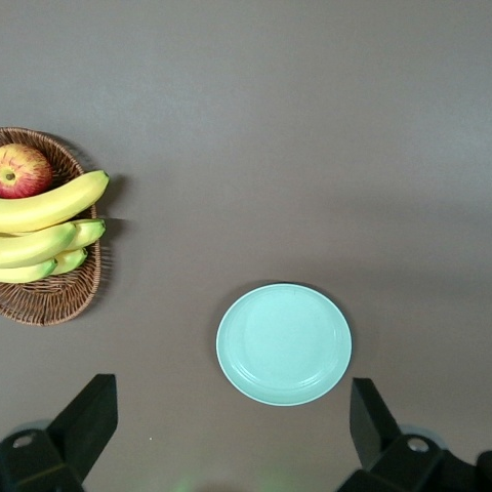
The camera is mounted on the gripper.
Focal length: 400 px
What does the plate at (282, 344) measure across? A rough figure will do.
20 cm
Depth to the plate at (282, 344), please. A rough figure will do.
61 cm
